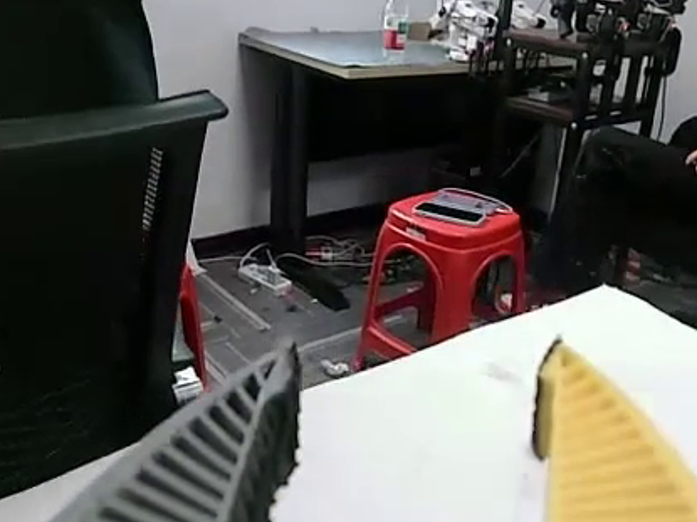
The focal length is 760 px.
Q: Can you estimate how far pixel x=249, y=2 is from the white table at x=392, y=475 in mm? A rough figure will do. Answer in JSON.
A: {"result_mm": 1771}
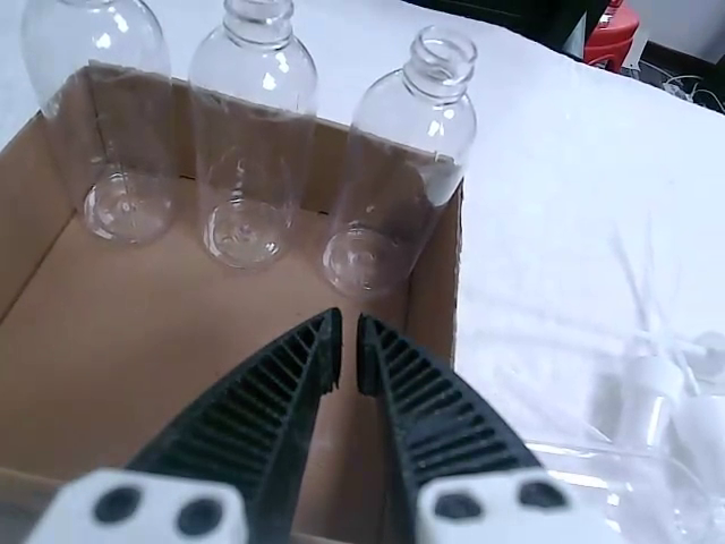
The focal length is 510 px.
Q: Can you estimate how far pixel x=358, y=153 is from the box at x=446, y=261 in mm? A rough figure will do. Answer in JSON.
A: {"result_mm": 53}
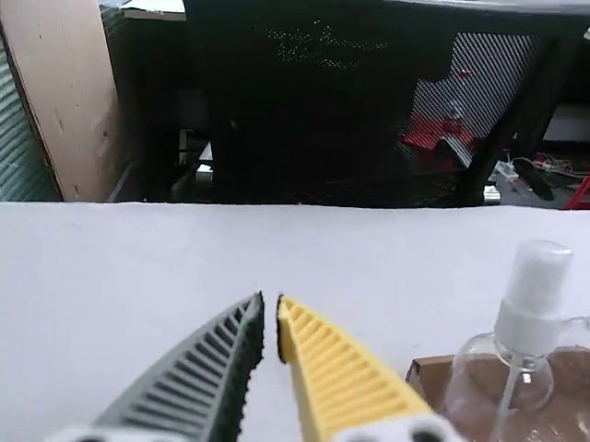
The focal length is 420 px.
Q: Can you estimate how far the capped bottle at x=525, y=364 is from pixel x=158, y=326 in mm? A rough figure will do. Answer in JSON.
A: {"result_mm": 235}
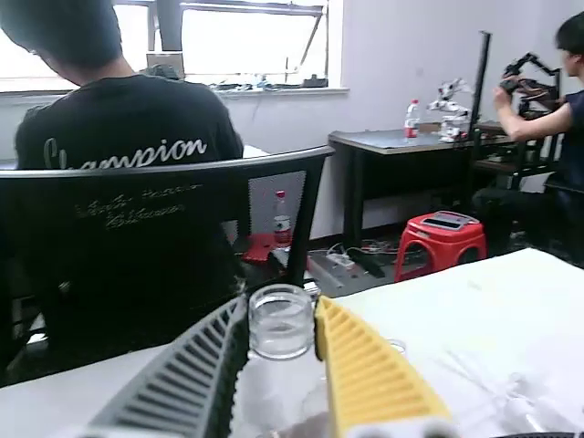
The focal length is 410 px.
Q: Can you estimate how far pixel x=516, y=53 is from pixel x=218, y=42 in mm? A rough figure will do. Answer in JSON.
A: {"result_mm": 1614}
